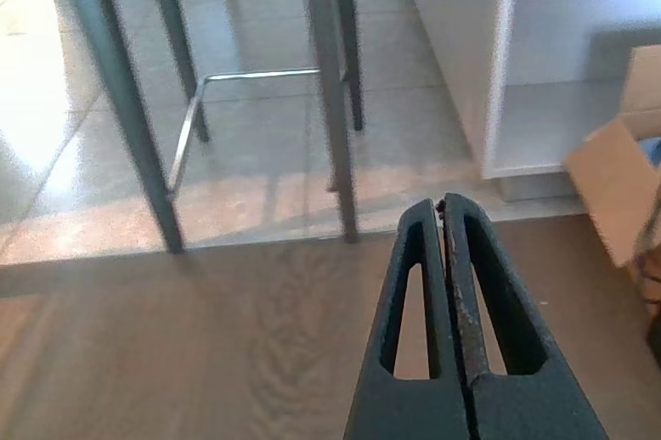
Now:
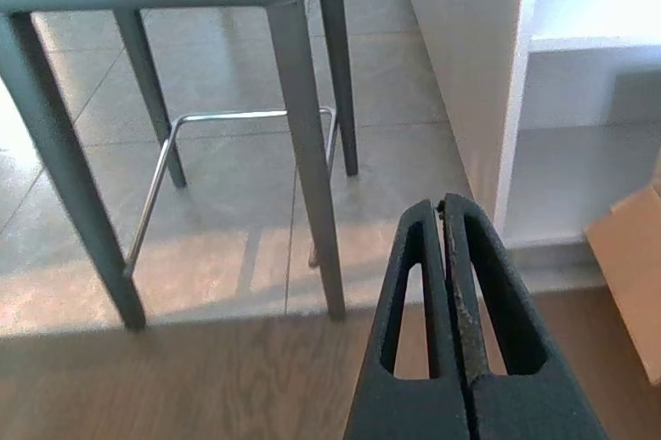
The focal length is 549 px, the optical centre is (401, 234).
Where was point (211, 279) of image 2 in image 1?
[238, 213]
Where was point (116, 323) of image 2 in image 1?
[157, 248]
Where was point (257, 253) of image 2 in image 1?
[277, 192]
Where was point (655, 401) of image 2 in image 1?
[624, 298]
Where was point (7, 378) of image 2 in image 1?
[66, 291]
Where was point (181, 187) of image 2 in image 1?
[205, 141]
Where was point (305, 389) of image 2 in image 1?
[326, 294]
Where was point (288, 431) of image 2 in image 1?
[314, 326]
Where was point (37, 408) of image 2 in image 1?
[96, 313]
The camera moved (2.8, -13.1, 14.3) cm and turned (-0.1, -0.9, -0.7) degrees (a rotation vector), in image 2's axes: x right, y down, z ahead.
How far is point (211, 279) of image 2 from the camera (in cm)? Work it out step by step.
Match in image 1: (238, 213)
Lens distortion: small
Corrected for the turn = (238, 213) rotated by (0.1, 0.9, 0.7) degrees = (248, 210)
Parallax in y = 210 − 279 = -69 px
Pixels from centre = 210 − 234 = -24 px
Depth = (focal length × move down − pixels from centre × move ahead) / parallax = (549 × (-13.1) − (-24) × 14.3) / (-69) = (-7191.9 − (-343.2)) / (-69) = -6848.7 / (-69) = 99.3 cm
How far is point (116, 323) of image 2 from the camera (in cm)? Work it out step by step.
Match in image 1: (157, 248)
Lens distortion: small
Corrected for the turn = (157, 248) rotated by (0.1, 0.9, 0.7) degrees = (167, 244)
Parallax in y = 244 − 323 = -79 px
Pixels from centre = 244 − 234 = 10 px
Depth = (focal length × move down − pixels from centre × move ahead) / parallax = (549 × (-13.1) − 10 × 14.3) / (-79) = (-7191.9 − 143) / (-79) = -7334.9 / (-79) = 92.8 cm
